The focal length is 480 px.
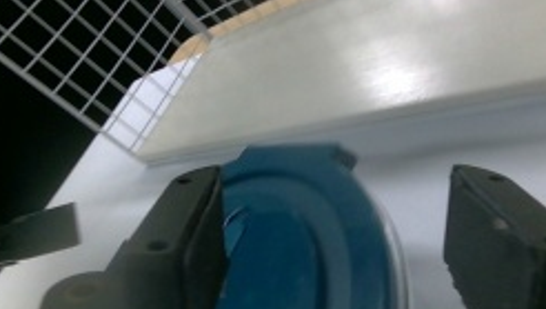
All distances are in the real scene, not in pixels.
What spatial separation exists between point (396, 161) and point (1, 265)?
8.64 inches

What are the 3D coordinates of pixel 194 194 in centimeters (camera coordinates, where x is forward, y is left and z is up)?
(9.3, 1.5, -0.8)

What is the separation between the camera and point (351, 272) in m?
0.122

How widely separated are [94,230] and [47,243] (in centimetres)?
16.8

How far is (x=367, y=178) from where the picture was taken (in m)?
0.240

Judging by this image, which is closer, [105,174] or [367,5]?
[367,5]

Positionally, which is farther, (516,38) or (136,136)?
(136,136)

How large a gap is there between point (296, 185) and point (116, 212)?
30.3cm

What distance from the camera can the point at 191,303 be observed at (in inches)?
3.11

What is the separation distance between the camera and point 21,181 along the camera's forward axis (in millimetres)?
1301

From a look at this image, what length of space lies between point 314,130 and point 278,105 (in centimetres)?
4.8

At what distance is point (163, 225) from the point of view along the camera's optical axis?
8.2 centimetres

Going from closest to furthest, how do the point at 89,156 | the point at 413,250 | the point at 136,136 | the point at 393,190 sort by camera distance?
the point at 413,250
the point at 393,190
the point at 136,136
the point at 89,156

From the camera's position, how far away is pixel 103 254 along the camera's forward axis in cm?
38.6

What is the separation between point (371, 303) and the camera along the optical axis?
112mm

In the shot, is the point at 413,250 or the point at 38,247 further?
the point at 38,247

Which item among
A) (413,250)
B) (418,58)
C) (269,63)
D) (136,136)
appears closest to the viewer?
(413,250)

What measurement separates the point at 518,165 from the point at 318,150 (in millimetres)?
86

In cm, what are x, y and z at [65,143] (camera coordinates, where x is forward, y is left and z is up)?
(139.0, 58.5, 3.0)

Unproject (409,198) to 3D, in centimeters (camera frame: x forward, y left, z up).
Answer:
(21.4, -6.1, -2.0)

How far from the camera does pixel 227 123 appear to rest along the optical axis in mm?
356

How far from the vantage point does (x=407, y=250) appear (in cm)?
19.8

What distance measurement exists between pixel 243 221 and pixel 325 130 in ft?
0.409
